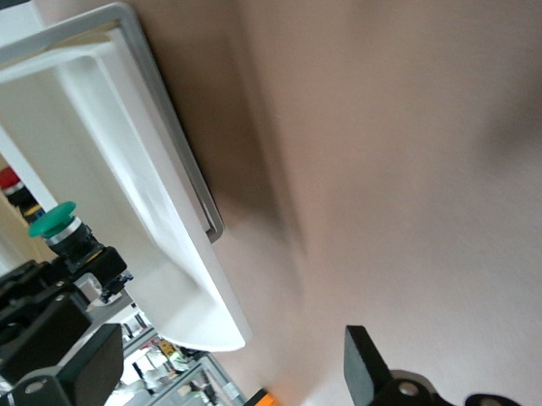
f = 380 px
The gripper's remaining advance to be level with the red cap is 20.0 cm.
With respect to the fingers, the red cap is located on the left.
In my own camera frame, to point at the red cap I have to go up.
